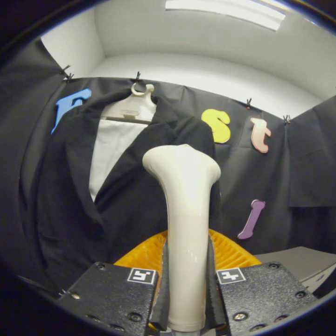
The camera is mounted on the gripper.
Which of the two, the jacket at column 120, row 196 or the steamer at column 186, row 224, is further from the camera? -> the jacket
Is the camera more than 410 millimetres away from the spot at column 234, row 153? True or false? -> true
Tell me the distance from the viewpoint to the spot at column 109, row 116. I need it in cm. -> approx. 32.5 centimetres
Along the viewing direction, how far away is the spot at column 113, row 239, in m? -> approx. 0.223 metres
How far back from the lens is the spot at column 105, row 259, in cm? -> approx. 20.5 centimetres
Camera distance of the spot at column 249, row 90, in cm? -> approx. 106.3 centimetres
